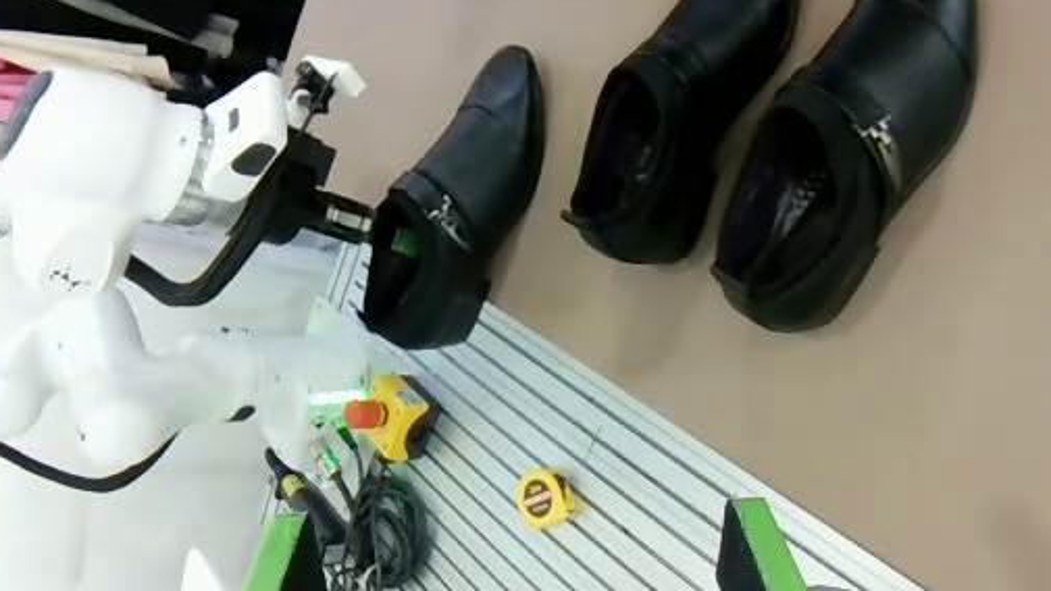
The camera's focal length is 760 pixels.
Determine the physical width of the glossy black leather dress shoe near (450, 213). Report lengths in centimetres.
~10.1 cm.
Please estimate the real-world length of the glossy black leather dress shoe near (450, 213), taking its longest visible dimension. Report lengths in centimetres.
~27.1 cm.
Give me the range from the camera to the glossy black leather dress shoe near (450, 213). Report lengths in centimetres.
~60.2 cm.
